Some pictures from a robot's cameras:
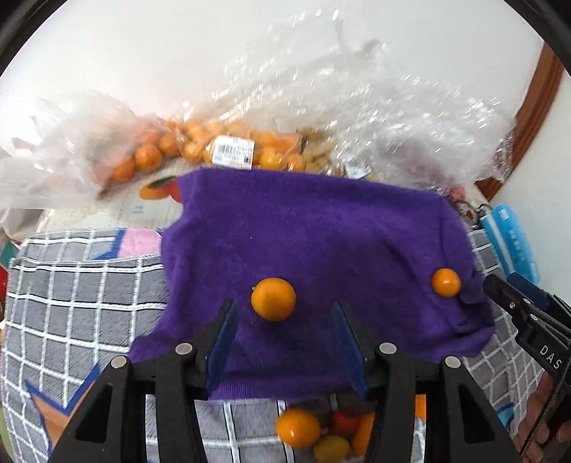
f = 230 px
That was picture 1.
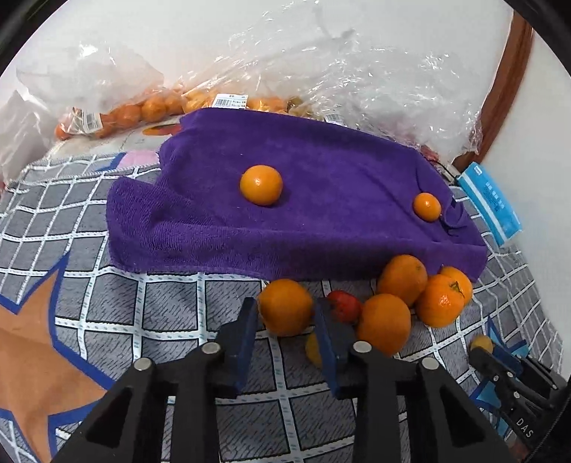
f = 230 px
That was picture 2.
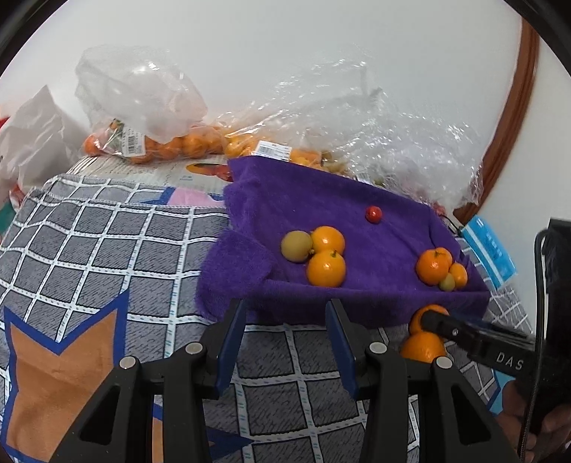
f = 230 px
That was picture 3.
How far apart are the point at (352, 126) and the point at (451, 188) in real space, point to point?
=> Around 31.3 cm
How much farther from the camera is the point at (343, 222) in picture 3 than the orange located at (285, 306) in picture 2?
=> 17.1 cm
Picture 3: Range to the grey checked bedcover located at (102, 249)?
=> Around 15.2 cm
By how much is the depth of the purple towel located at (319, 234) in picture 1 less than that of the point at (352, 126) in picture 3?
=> 11.7 cm
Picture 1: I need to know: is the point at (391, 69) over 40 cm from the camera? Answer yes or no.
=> No
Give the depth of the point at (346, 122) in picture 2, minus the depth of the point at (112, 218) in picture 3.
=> 13.2 cm
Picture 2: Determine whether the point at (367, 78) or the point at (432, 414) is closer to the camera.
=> The point at (432, 414)
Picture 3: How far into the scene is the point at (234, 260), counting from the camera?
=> Around 13.2 cm
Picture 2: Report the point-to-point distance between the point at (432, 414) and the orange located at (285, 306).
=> Around 8.9 cm
